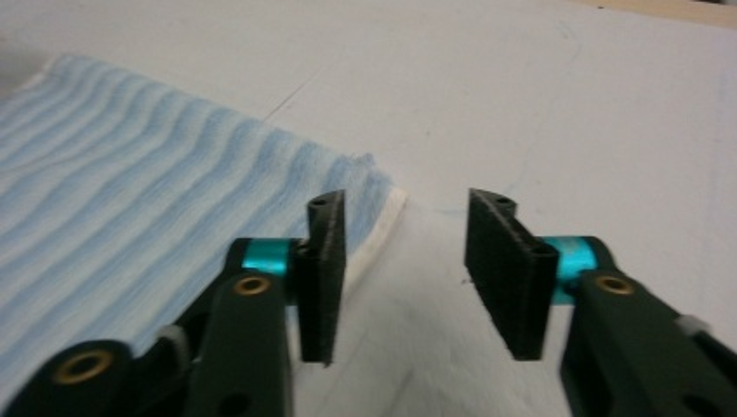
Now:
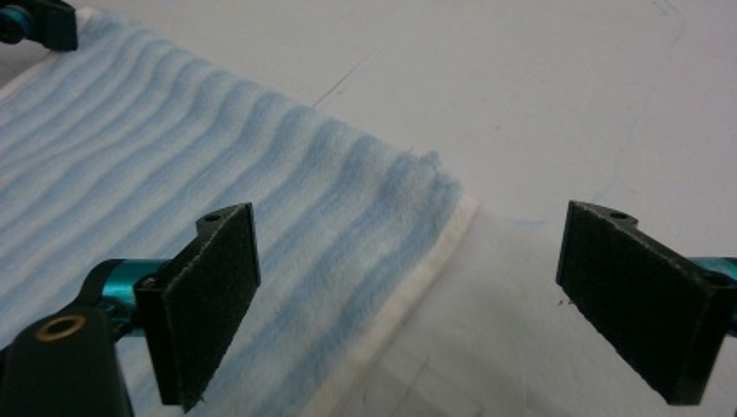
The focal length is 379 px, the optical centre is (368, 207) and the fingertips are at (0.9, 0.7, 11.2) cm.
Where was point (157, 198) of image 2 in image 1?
[112, 208]
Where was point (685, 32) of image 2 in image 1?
[581, 52]
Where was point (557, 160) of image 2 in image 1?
[477, 158]
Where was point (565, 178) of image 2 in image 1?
[484, 173]
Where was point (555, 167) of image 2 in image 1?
[475, 164]
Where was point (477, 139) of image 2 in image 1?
[409, 143]
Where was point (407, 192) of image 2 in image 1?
[345, 189]
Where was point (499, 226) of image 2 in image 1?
[428, 216]
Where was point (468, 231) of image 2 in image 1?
[400, 220]
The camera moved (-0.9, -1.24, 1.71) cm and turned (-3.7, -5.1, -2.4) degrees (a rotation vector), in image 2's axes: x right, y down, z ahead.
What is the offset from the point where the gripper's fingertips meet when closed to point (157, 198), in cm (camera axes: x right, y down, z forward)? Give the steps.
Same point in image 1: (112, 208)
Lens distortion: small
Without the rotation = (112, 208) rotated by (3.7, 5.1, 2.4) degrees = (159, 175)
Disparity in y = 175 − 198 = -23 px
Pixels from centre = 175 − 207 = -32 px
Depth = (focal length × move down − pixels from centre × move ahead) / disparity = (379 × (-1.24) − (-32) × 1.71) / (-23) = (-469.96 − (-54.72)) / (-23) = -415.24 / (-23) = 18.1 cm
Right of the camera = (x − centre x) × depth / focal length = (157 − 368) × 18.1 / 379 = -10.1 cm
Down from the camera = (y − centre y) × depth / focal length = (198 − 207) × 18.1 / 379 = -0.4 cm
Offset = (right, down, depth) − fingertips = (-10.1, -0.4, 18.1) − (0.9, 0.7, 11.2) = (-11.0, -1.1, 6.9) cm
Between the fingers? no
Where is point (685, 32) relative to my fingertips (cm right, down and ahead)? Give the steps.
Same point in image 1: (581, 52)
Lens distortion: small
Without the rotation = (581, 52) rotated by (3.7, 5.1, 2.4) degrees = (643, 23)
Disparity in x = 643 − 685 = -42 px
Pixels from centre = 643 − 368 = 275 px
Depth = (focal length × move right − pixels from centre × move ahead) / disparity = (379 × (-0.9) − 275 × 1.71) / (-42) = (-341.1 − 470.25) / (-42) = -811.35 / (-42) = 19.3 cm
Right of the camera ≈ 16.3 cm
Down from the camera ≈ -9.0 cm
Offset = (right, down, depth) − fingertips = (16.3, -9.0, 19.3) − (0.9, 0.7, 11.2) = (15.4, -9.7, 8.1) cm
Between the fingers? no
